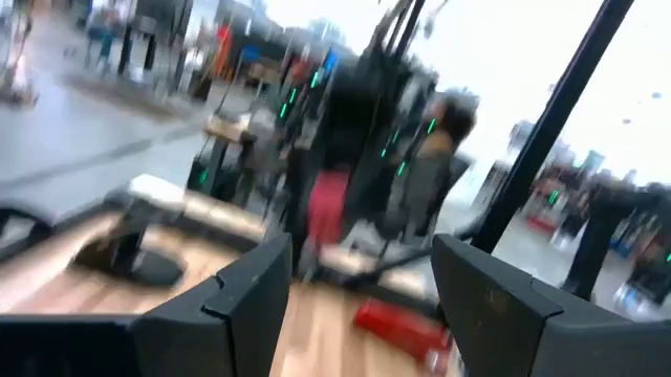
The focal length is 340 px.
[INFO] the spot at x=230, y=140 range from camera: 66.0 inches
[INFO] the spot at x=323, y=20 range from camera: 181.6 inches
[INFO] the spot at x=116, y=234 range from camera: 19.5 inches
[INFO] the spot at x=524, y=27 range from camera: 159.9 inches
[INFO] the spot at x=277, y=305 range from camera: 3.5 inches
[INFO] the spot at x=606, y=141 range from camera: 163.0 inches
